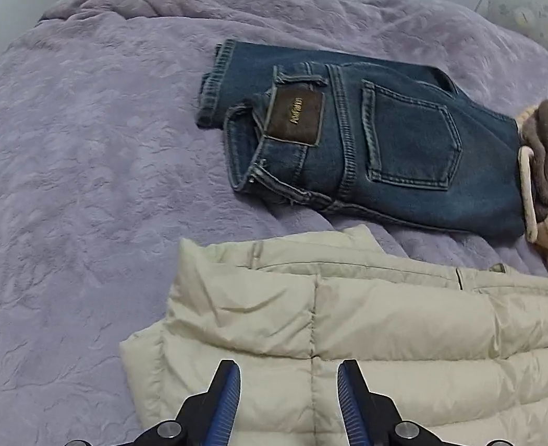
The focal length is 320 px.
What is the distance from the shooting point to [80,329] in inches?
7.72

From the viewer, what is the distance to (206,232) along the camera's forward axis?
265 mm

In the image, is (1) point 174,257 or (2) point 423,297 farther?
(1) point 174,257

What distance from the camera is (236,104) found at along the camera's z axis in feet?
1.128

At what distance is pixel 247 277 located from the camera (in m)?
0.180

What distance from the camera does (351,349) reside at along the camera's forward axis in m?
0.171

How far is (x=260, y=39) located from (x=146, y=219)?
414mm

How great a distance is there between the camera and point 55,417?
6.07 inches

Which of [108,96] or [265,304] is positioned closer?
[265,304]

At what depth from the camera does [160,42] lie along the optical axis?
0.475m

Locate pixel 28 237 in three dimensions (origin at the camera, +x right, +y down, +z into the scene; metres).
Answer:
(-0.222, 0.001, 0.230)

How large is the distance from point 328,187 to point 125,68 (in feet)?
1.232

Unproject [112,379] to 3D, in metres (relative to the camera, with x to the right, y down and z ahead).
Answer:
(-0.113, 0.101, 0.181)

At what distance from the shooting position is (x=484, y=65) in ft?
1.628

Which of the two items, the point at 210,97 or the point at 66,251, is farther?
the point at 210,97

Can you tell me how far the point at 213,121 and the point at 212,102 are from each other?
0.082 feet

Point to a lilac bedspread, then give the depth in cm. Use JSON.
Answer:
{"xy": [24, 190], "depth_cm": 26.2}

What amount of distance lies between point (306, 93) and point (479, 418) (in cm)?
33.4
